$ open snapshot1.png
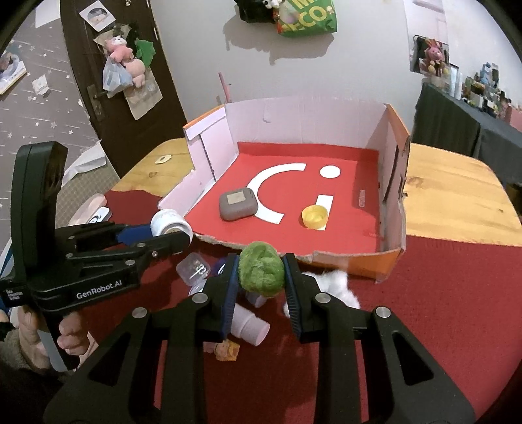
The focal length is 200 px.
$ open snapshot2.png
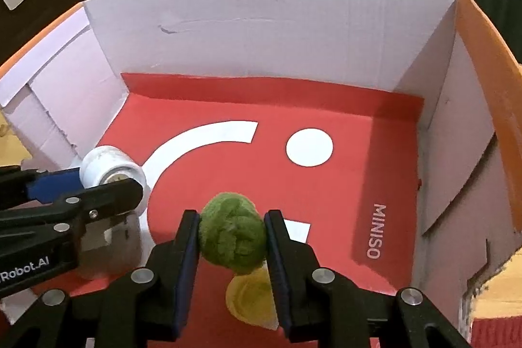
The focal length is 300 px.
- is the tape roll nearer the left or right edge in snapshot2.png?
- Left
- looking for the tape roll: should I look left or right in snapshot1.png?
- Left
